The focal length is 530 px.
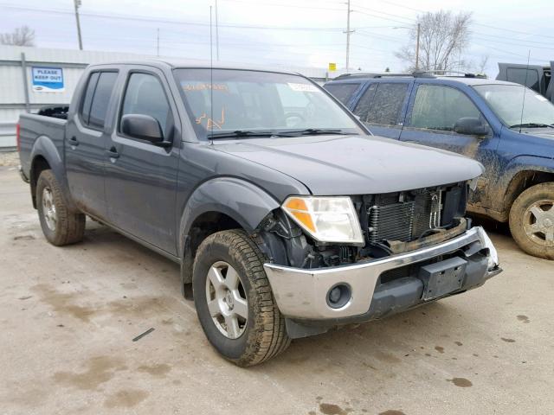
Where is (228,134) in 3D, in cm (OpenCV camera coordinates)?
(-33, -50, 362)

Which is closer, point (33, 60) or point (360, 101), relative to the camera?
point (360, 101)

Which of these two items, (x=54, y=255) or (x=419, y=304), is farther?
(x=54, y=255)

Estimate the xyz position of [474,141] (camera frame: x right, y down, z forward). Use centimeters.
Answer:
(214, -72, 570)

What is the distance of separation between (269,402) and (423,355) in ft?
3.67

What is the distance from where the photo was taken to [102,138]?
4.43m

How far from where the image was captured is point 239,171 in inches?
119

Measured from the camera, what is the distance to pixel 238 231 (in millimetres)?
3088

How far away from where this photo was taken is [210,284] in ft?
10.8

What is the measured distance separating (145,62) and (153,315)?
197 cm

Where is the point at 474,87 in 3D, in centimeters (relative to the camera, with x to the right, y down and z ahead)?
(223, -135, 595)

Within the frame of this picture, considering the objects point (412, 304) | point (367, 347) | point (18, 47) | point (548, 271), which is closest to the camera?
point (412, 304)

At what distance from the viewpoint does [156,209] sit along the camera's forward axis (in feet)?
12.5

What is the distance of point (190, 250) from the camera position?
350 centimetres

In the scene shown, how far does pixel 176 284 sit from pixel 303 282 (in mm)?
2194

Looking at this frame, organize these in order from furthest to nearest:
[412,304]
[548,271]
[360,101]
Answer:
[360,101] > [548,271] > [412,304]

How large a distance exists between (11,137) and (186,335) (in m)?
11.3

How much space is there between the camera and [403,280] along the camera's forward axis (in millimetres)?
2953

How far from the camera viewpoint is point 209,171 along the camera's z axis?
3.25 metres

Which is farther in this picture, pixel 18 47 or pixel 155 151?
pixel 18 47

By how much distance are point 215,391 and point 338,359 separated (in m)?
0.83

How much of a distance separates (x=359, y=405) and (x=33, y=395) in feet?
5.79

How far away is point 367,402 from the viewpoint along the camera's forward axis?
2834 millimetres
